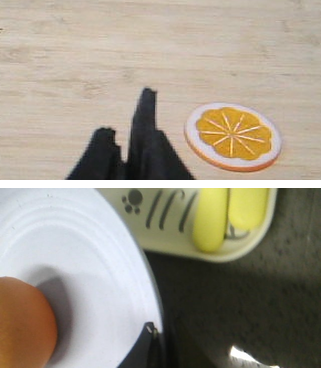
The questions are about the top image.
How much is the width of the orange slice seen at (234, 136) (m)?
It's about 0.058 m across.
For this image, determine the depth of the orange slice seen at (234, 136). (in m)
Close to 0.331 m.
